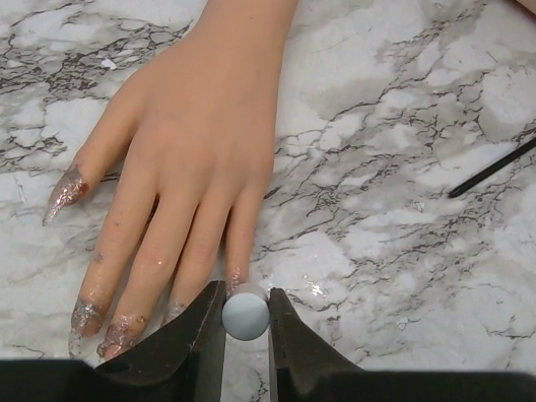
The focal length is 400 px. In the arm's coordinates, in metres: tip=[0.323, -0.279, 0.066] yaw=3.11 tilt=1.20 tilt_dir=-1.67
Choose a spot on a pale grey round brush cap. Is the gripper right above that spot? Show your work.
Pale grey round brush cap: pixel (246, 317)
Going straight down, the gripper lands at: (244, 298)
Gap right in the image ≈ -0.002 m
Gap up in the image ≈ -0.010 m
Image right, in the arm's axes = (cos(yaw), sin(yaw)) = (cos(3.11), sin(3.11)) = (-1.000, 0.032)
Image up, in the arm's axes = (-sin(yaw), cos(yaw)) = (-0.032, -1.000)
Move = gap right × image right + gap up × image up = -0.002 × (-1.000, 0.032) + (-0.010) × (-0.032, -1.000) = (0.002, 0.010) m
Target = tip + move = (0.323, -0.279) + (0.002, 0.010) = (0.325, -0.269) m
Distance to move = √(0.002² + 0.010²) = 0.010 m
Lined up (within 0.02 m)? 0.010 < 0.02, so yes
